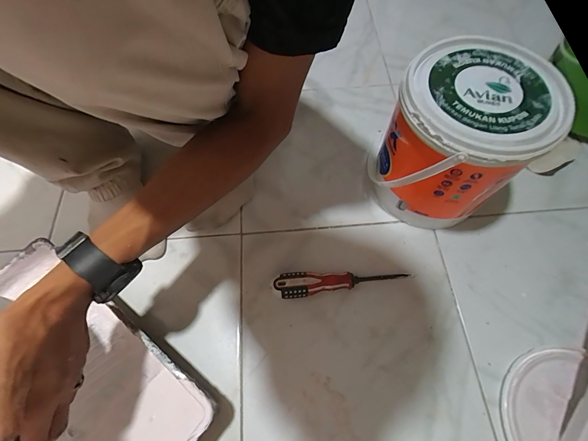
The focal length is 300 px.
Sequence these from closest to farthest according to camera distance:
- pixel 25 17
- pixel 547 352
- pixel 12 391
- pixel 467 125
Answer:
pixel 25 17, pixel 12 391, pixel 467 125, pixel 547 352

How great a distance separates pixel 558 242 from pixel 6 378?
67.6 centimetres

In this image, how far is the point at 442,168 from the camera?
34.0cm

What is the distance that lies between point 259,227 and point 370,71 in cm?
40.5

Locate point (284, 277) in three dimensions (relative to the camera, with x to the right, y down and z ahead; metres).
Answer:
(-0.013, 0.077, 0.407)

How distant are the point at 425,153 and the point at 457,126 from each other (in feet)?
0.149

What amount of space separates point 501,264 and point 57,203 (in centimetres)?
71.0

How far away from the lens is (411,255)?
452 millimetres

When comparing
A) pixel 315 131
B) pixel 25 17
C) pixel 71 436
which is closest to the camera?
pixel 25 17

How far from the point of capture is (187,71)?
183mm

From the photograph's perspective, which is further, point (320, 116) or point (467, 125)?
point (320, 116)

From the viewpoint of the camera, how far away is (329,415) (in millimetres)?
368

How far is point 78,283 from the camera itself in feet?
0.817

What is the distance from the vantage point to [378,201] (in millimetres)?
493

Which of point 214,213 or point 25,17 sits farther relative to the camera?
point 214,213

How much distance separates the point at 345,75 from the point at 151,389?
2.035 feet

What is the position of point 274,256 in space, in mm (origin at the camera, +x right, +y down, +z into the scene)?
(-29, 54, 453)

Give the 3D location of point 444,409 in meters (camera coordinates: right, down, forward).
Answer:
(0.186, 0.232, 0.372)

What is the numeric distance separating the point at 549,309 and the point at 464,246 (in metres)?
0.132

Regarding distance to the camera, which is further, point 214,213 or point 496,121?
point 214,213

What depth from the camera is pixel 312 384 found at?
38.3cm

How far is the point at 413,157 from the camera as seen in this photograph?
0.376m

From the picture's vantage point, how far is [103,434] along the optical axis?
0.346m
